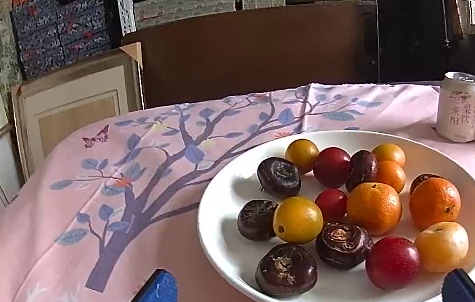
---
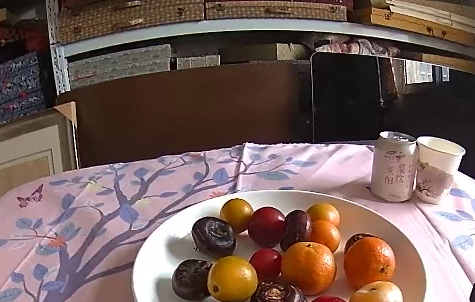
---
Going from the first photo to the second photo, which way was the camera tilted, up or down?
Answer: up
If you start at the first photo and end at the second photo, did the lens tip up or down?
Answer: up
